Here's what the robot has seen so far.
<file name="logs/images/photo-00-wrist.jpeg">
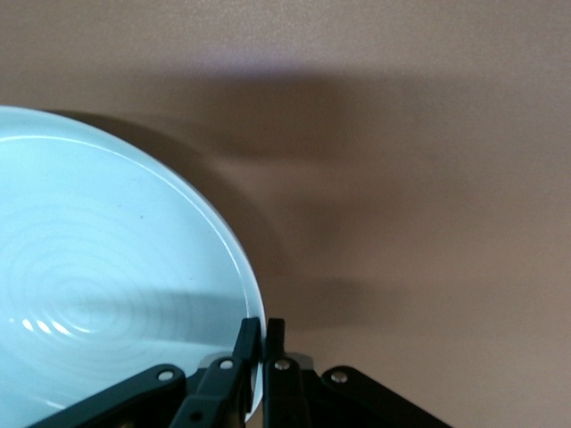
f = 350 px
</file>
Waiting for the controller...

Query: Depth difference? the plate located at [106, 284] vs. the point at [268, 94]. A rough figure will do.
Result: about 0.03 meters
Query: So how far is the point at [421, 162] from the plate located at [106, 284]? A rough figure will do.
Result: about 0.15 meters
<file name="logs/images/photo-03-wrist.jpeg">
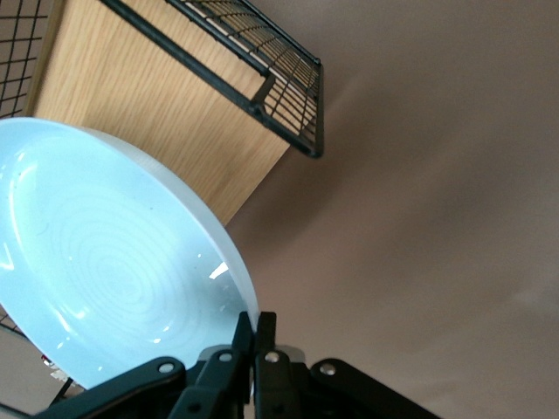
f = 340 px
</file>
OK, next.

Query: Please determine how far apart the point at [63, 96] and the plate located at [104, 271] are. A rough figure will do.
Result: about 0.12 meters
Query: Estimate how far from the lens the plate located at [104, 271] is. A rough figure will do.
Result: about 0.18 meters
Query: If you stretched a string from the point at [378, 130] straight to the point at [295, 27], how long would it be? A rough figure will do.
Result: about 0.13 meters
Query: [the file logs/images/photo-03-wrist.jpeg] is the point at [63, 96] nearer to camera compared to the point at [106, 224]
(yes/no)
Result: no
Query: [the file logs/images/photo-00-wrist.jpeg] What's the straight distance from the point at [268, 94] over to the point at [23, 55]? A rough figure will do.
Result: about 0.09 meters
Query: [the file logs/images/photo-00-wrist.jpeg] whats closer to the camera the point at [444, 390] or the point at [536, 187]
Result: the point at [536, 187]
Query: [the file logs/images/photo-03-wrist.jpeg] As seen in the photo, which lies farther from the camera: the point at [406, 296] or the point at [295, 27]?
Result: the point at [406, 296]
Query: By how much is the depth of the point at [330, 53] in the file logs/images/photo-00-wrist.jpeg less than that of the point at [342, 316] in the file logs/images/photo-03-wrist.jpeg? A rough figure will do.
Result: 0.39 meters
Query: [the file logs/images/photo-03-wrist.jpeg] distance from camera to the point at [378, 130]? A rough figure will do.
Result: about 0.36 meters
